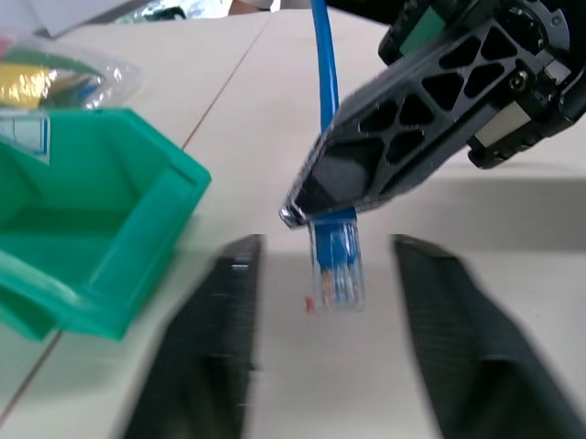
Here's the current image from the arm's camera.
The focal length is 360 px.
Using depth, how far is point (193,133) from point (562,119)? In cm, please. Approximately 28.9 cm.
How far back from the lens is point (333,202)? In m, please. Approximately 0.097 m.
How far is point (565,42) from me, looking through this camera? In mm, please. Approximately 93 mm.
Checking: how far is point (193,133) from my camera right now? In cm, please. Approximately 33.0 cm.
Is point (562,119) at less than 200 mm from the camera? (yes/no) Yes.
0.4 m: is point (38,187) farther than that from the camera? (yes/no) No.
